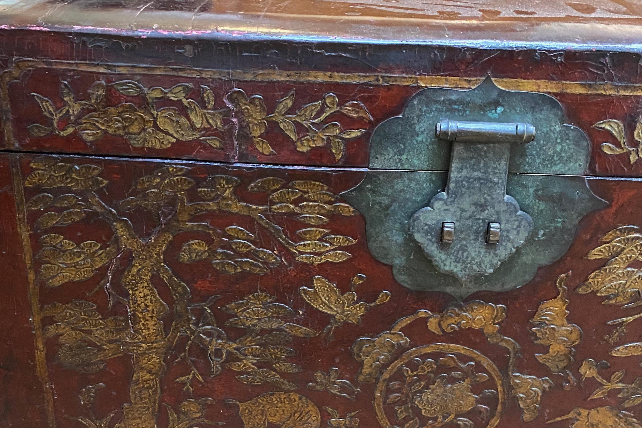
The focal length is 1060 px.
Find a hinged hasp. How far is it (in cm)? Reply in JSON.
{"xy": [474, 202], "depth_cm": 86.8}
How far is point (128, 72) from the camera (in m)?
0.84
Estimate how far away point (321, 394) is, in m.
0.96
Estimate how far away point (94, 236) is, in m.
0.91
